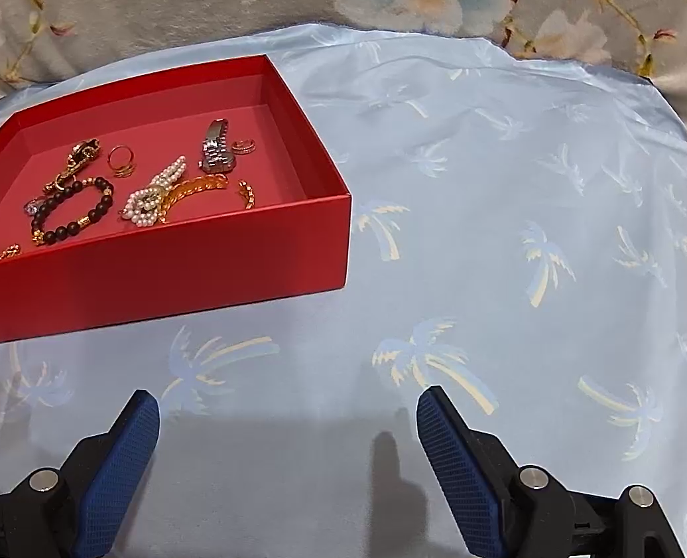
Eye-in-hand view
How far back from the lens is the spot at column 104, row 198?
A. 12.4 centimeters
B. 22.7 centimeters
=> B
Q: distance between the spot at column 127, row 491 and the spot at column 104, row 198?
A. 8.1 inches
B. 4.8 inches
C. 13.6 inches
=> A
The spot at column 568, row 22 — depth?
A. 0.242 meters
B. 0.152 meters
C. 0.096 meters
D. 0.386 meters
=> D
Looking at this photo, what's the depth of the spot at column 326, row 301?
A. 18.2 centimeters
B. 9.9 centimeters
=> A
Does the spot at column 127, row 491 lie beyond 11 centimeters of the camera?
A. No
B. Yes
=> A
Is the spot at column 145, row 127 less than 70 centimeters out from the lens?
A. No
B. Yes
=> B
